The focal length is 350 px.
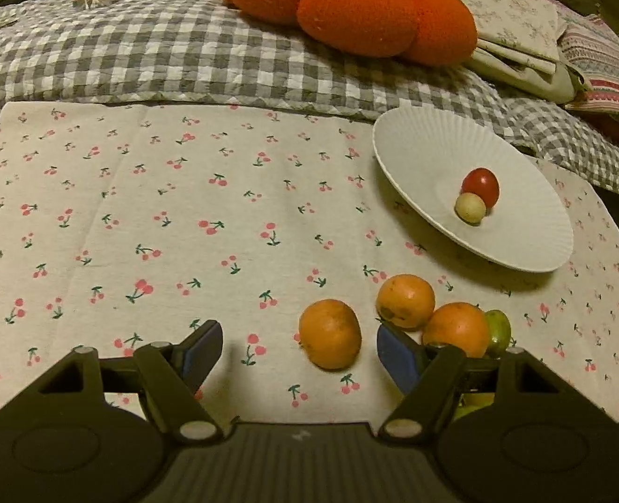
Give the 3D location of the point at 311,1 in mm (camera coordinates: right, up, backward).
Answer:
(3, 246, -280)

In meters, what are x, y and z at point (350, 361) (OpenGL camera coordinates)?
(0.021, -0.058, -0.177)

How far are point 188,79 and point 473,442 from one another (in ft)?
1.166

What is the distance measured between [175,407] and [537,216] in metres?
0.343

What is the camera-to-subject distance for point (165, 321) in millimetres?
183

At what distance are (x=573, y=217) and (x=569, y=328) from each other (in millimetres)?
192

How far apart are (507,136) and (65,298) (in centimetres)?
48.1

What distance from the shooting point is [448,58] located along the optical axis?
347mm

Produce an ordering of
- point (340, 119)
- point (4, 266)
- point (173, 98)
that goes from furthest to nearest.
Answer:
point (340, 119)
point (173, 98)
point (4, 266)

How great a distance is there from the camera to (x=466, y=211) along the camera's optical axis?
0.909 feet

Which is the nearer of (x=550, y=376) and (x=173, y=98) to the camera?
(x=550, y=376)

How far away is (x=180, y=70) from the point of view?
0.976 feet

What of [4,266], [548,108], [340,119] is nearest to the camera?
[4,266]

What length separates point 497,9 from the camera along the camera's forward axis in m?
0.484

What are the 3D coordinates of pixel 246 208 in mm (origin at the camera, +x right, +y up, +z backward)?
(-45, 31, -244)

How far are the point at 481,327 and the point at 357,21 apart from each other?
0.296 meters

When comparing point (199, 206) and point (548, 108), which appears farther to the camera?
point (548, 108)

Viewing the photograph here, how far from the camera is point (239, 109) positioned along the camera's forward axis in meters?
0.318

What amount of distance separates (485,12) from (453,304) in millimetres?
623

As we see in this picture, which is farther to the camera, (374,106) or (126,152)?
(374,106)

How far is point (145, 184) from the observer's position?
24.2 cm

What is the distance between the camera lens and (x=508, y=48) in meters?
0.464

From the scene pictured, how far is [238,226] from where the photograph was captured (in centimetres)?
23.3
